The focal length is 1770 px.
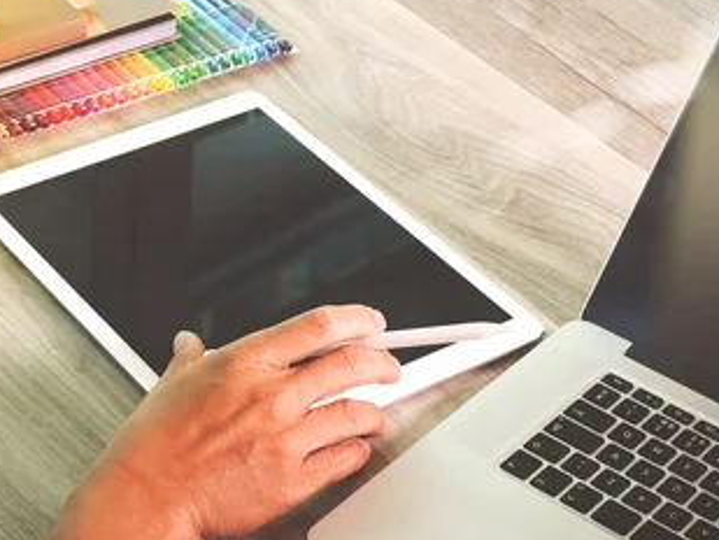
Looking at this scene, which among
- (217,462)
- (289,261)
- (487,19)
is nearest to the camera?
(217,462)

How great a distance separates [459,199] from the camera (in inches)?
53.2

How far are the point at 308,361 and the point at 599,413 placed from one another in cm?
19

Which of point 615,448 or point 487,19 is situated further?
point 487,19

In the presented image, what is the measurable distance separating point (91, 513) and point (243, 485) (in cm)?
9

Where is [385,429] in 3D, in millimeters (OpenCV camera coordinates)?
(16, 103, 1144)

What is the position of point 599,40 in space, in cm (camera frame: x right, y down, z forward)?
(21, -20, 153)

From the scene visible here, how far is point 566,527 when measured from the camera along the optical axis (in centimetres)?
106

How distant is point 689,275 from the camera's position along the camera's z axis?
3.82 ft

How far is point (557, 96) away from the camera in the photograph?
147 centimetres

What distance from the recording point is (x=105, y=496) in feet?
3.42

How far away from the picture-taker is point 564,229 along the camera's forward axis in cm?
133

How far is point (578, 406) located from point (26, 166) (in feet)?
1.59

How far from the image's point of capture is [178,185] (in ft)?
4.41

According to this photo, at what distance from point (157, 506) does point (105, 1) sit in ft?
1.90

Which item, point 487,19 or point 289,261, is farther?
point 487,19

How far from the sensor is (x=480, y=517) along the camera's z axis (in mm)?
1060

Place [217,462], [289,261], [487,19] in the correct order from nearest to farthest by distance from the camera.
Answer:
[217,462] → [289,261] → [487,19]

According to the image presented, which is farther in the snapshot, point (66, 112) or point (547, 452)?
point (66, 112)

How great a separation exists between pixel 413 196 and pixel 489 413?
26 centimetres

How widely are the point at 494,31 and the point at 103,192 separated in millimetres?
410

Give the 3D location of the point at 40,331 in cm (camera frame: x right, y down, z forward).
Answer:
(-22, 4, 122)

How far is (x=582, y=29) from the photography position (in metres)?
1.55
